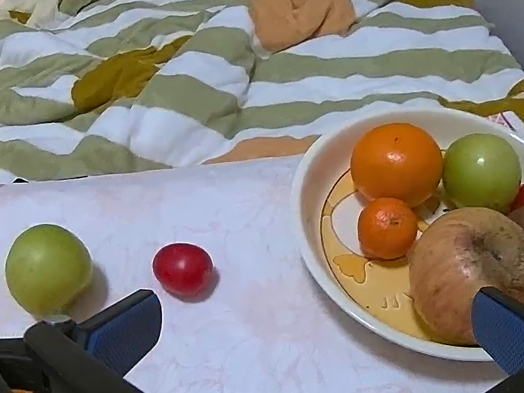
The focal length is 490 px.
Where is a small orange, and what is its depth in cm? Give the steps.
Location: (387, 224)
Edges: (387, 197), (387, 259)
Apparent size = 259 - 197 = 62 px
Real size ≈ 3.6 cm
Depth = focal length * real size / apparent size = 490 * 3.6 / 62 = 28.5 cm
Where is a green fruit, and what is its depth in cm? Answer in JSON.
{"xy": [49, 269], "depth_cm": 22.9}
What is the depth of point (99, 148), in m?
0.552
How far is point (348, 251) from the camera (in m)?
0.297
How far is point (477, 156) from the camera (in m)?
0.300
